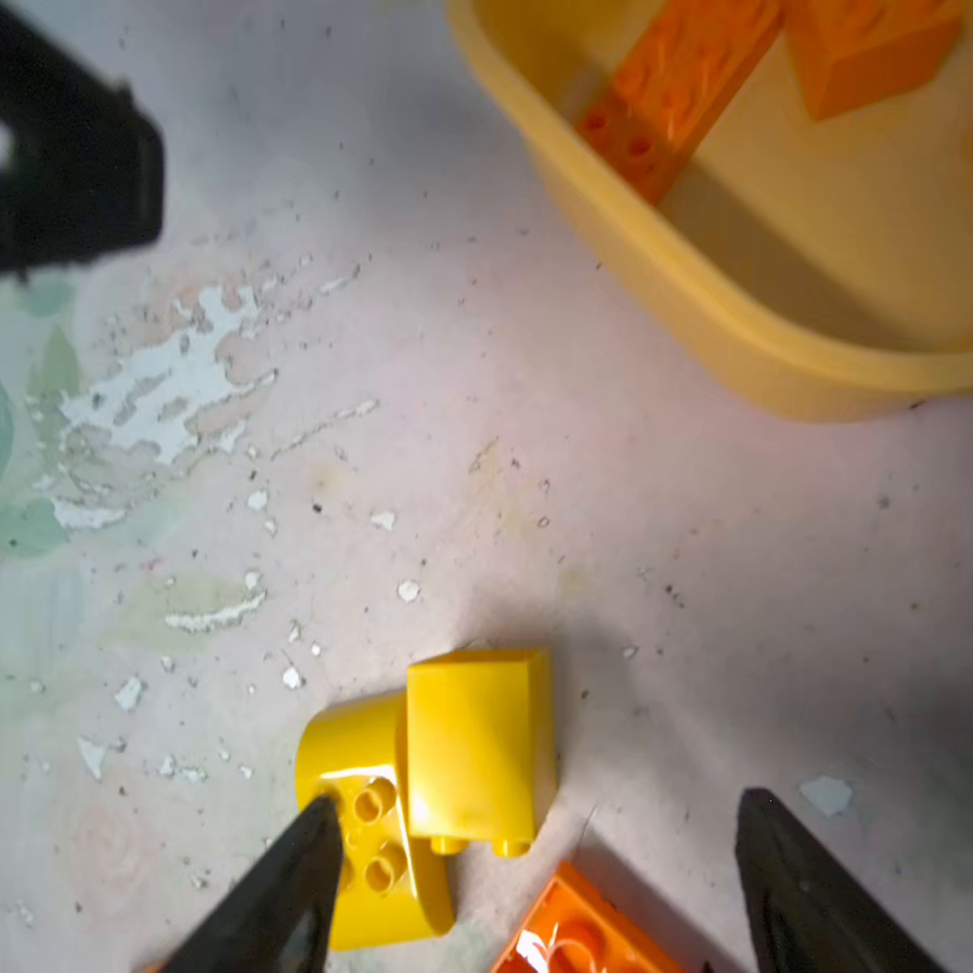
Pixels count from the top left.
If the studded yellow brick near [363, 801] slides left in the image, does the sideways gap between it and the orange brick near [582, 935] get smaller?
no
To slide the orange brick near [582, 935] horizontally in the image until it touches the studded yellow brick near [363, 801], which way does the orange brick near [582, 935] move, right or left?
left
